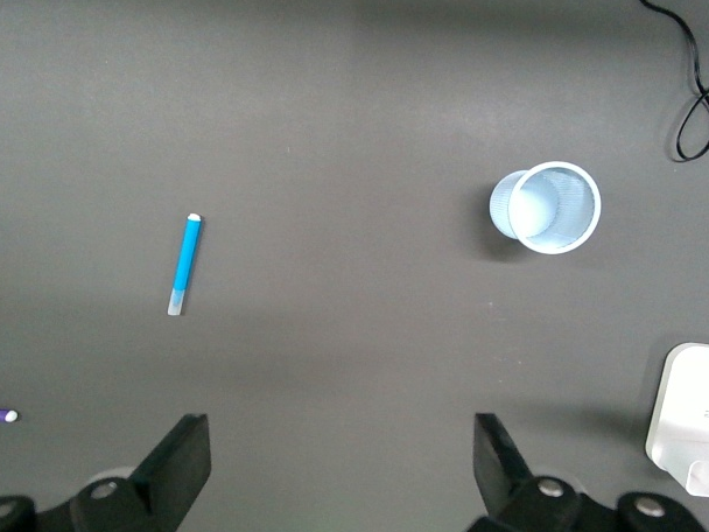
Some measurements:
What's the camera depth reading for the blue marker at (x=184, y=264)?
[A] 32.8 cm
[B] 57.2 cm
B
If I'm looking through this camera, how far away is the spot at (x=49, y=314)?
[A] 60.5 cm
[B] 40.1 cm
[C] 91.3 cm
A
the blue cup at (x=548, y=207) or the spot at (x=187, y=463) nearer to camera
[A] the blue cup at (x=548, y=207)
[B] the spot at (x=187, y=463)
B
How far is it from the blue marker at (x=184, y=264) over to the blue cup at (x=548, y=207)?
[A] 10.6 cm
[B] 44.9 cm
[C] 92.3 cm
[D] 21.8 cm
B
Need depth of the spot at (x=67, y=53) from the camera.
[A] 14.3 cm
[B] 27.8 cm
[C] 54.4 cm
[D] 7.3 cm
C
What's the depth to the spot at (x=310, y=315)?
[A] 15.5 cm
[B] 8.1 cm
[C] 30.0 cm
[D] 57.8 cm
D
Report the point-to-point distance between the spot at (x=310, y=315) and the spot at (x=379, y=55).
[A] 21.0 cm
[B] 32.3 cm
B
Please give distance of the spot at (x=568, y=154) from the spot at (x=67, y=53).
[A] 132.3 cm
[B] 60.8 cm
[C] 28.0 cm
[D] 287.8 cm
B
